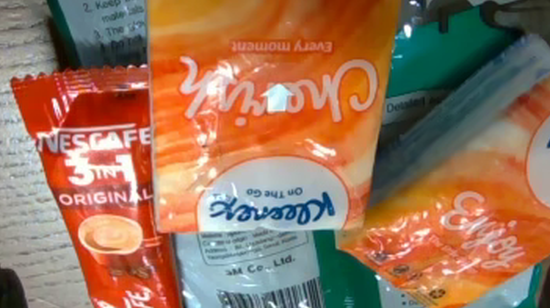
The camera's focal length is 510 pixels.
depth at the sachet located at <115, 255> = 15.2 centimeters.
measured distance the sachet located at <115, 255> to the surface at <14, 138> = 4.4 centimeters.
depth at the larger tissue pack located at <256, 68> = 10.2 centimeters.
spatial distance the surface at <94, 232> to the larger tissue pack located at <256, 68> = 7.5 centimeters.
